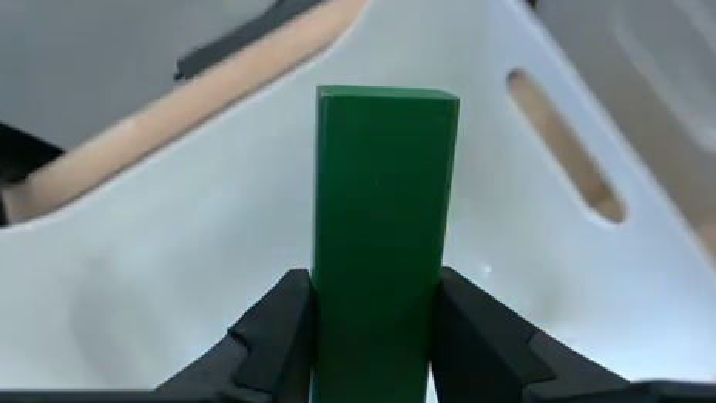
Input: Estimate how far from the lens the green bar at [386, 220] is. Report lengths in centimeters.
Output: It's 9.1cm away.
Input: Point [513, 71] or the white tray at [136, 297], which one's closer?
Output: Point [513, 71] is closer.
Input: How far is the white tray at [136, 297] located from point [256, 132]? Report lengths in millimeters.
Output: Around 84mm.
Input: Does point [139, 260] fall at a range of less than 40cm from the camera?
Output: Yes
